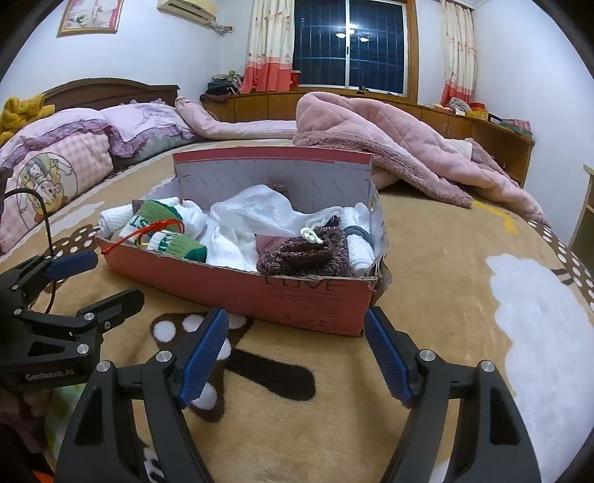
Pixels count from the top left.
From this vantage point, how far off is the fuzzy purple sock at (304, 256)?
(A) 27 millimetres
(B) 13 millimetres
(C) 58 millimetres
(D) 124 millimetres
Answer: D
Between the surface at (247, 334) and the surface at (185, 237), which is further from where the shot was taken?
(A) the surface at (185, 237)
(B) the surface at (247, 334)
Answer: A
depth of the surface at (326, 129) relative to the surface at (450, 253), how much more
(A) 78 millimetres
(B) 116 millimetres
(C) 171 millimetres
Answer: C
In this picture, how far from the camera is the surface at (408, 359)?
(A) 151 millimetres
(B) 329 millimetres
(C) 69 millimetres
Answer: C
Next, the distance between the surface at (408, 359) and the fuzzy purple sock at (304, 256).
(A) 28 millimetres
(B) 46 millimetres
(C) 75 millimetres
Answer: C
